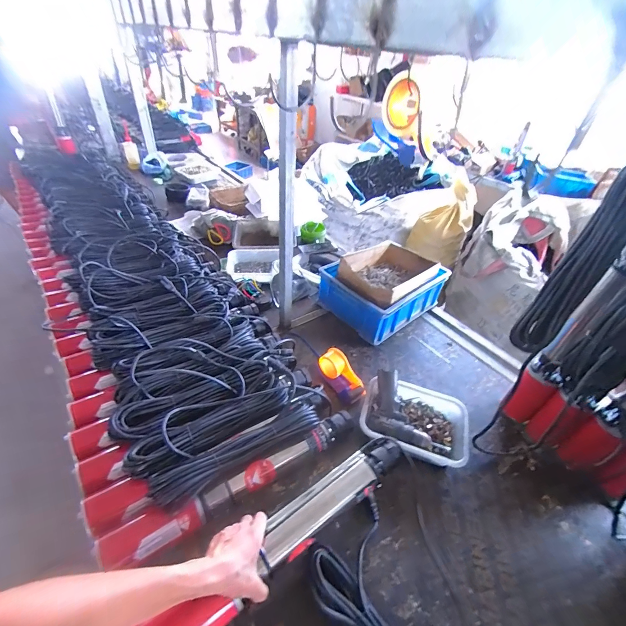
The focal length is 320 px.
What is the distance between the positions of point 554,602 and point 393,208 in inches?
89.44

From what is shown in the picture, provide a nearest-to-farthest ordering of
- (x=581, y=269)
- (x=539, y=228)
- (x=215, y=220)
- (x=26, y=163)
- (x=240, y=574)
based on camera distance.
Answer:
(x=240, y=574)
(x=581, y=269)
(x=215, y=220)
(x=26, y=163)
(x=539, y=228)

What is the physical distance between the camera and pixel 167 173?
7.191 ft

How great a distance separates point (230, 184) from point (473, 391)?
2.093 meters

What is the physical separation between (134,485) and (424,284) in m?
0.982

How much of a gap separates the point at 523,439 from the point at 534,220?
1.895m

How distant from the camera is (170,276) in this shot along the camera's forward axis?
3.474 feet

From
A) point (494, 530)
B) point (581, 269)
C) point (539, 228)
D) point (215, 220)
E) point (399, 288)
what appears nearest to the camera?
point (581, 269)

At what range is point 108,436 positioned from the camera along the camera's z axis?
2.228 feet

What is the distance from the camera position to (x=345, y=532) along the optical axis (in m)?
0.651

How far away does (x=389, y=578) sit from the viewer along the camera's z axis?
591 millimetres

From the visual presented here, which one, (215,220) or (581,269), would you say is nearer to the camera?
(581,269)

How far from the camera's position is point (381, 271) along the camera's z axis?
3.989ft

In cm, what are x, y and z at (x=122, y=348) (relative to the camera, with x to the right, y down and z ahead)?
(-48.2, 8.9, 80.4)

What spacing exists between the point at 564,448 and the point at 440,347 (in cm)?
41.8

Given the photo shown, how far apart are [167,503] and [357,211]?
239.4 cm

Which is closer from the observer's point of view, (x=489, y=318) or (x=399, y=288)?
(x=399, y=288)

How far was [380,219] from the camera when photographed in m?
2.458

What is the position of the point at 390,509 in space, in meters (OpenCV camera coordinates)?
(0.165, 0.421, 0.681)

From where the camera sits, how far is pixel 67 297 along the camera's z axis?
1.011 metres

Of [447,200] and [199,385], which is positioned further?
[447,200]

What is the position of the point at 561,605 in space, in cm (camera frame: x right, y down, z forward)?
(45.1, 53.0, 57.7)

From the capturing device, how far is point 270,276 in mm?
1236
